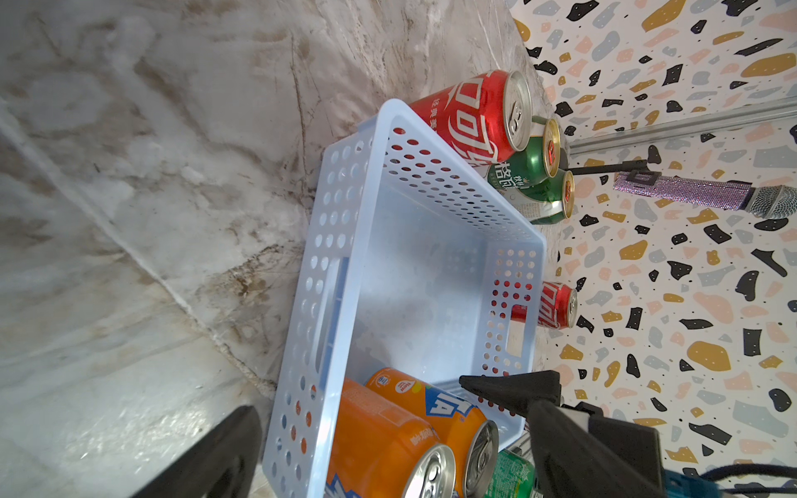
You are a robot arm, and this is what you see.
Report the distance the dark green-and-white aluminium can @ (x=543, y=203) lies ahead of the fingertips along the gripper's heading. Roughly is fine.
26 cm
how far up or down should you move the gripper, in its own frame, to line up on the red can @ (x=477, y=113)? Roughly is fine.
9 cm up
The orange can @ (x=469, y=433) - up or down from the gripper's centerline in the wrist image?
down
The red can @ (x=477, y=113) sits on which side of the fingers, left or right?
right
Would you say the dark green-and-white aluminium can @ (x=543, y=203) is left or right of the gripper?
right
Left of the end effector or right of it, where's the orange can @ (x=469, y=433)?
right
What's the remaining forward stroke to the orange can @ (x=469, y=433)? Roughly is fine.
6 cm
